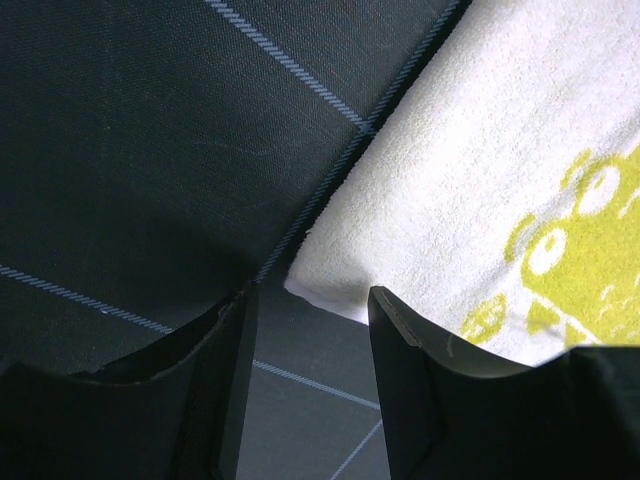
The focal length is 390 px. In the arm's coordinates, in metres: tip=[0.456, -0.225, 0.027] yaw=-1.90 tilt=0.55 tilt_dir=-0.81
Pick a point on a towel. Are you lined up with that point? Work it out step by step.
Towel: at (490, 204)
Where the gripper would land: (311, 288)
Error right in the image ≈ 0.080 m
Error up in the image ≈ 0.026 m
Image right, in the arm's axes = (cos(yaw), sin(yaw)) = (cos(-1.90), sin(-1.90)) = (-0.323, -0.946)
Image up, in the arm's axes = (-sin(yaw), cos(yaw)) = (0.946, -0.323)
Move = error right · image right + error up · image up = 0.080 · (-0.323, -0.946) + 0.026 · (0.946, -0.323) = (-0.001, -0.084) m
Target = tip + move = (0.456, -0.225) + (-0.001, -0.084) = (0.455, -0.309) m
Length of the move = √((-0.001)² + (-0.084)²) = 0.084 m
Lined up (within 0.02 m)? 0.084 ≥ 0.02, so no
